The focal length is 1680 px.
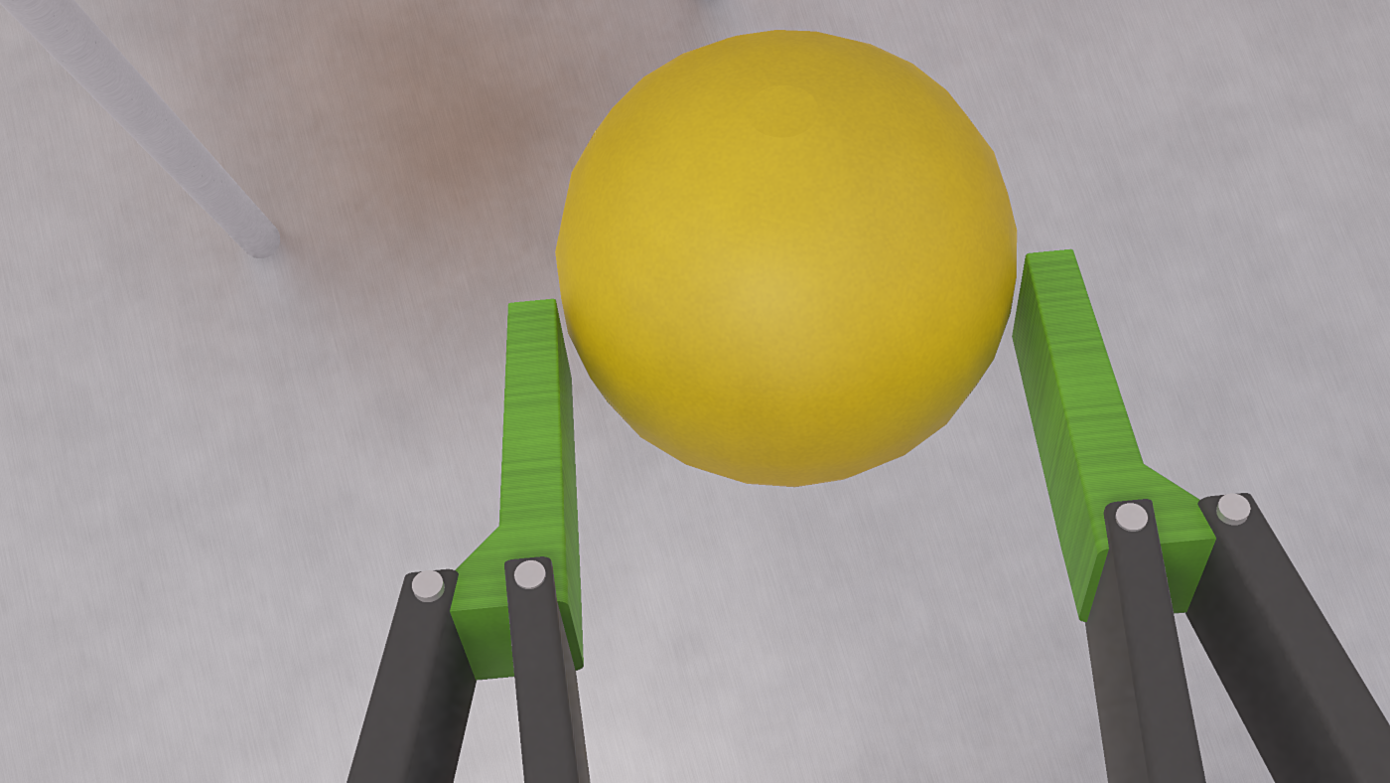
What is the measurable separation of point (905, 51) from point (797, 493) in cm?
33.9

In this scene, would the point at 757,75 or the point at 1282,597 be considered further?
the point at 757,75

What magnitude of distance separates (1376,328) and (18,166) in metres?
0.987

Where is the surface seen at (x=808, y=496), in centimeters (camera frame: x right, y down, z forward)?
(7.9, 7.3, 116.9)

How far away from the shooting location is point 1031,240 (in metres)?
1.204

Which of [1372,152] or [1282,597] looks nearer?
[1282,597]

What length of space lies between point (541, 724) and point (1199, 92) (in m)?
1.098

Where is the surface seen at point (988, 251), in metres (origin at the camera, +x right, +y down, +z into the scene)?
(0.046, -0.022, 0.265)

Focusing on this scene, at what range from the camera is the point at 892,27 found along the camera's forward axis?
124.1 centimetres

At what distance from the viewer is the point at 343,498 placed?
1178mm

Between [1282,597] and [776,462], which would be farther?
[776,462]

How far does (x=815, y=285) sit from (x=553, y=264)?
0.969 meters

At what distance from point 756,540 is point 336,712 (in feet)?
1.019

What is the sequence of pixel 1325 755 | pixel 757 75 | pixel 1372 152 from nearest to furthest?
1. pixel 1325 755
2. pixel 757 75
3. pixel 1372 152

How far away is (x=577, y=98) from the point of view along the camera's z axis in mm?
1236

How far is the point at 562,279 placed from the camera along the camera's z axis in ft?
0.915

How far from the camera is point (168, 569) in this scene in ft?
3.841

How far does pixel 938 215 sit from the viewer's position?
25.7 cm

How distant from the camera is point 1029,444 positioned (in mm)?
1173

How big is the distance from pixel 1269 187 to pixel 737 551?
46.4 centimetres

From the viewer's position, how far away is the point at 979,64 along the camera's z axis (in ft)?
4.046

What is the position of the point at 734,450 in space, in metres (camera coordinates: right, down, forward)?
(0.006, 0.009, 0.268)

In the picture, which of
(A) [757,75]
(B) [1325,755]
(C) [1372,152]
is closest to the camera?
(B) [1325,755]
